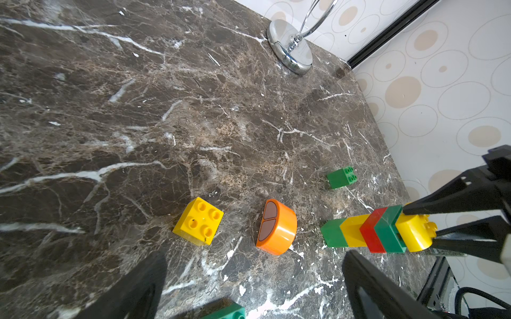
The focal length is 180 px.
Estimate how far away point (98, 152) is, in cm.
17.4
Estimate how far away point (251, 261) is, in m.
0.223
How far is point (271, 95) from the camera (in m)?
0.362
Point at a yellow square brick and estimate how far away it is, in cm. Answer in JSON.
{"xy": [199, 221], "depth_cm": 16.7}
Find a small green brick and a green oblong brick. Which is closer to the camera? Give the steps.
Small green brick: at (343, 177), depth ≈ 34.7 cm
Green oblong brick: at (386, 229), depth ≈ 21.8 cm
Compare the depths: 21.8 < 34.7
Closer to the camera: green oblong brick
